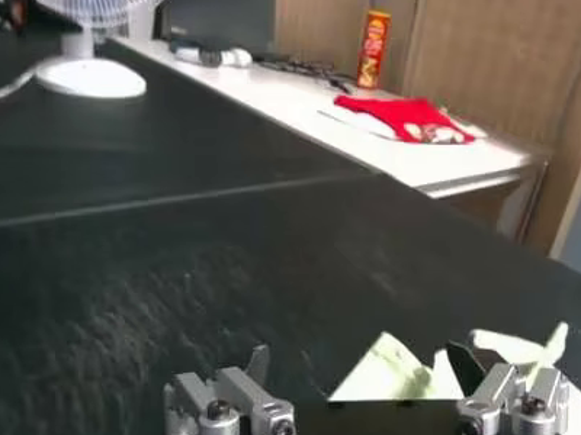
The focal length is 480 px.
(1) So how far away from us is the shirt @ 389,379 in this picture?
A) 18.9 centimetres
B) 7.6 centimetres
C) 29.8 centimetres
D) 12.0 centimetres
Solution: C
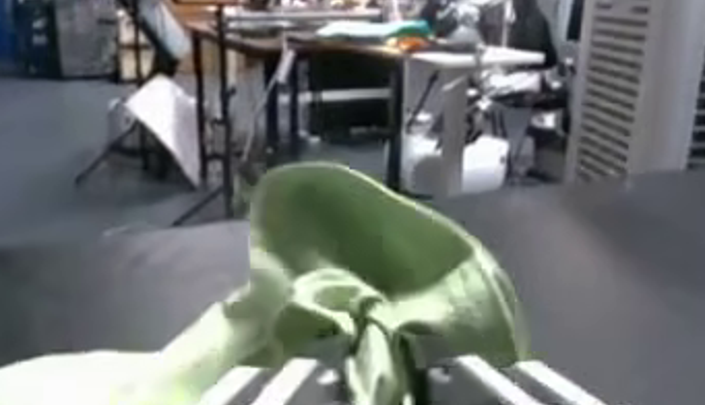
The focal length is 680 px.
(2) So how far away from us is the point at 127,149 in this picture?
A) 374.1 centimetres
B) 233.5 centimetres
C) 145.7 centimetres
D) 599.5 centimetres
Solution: A
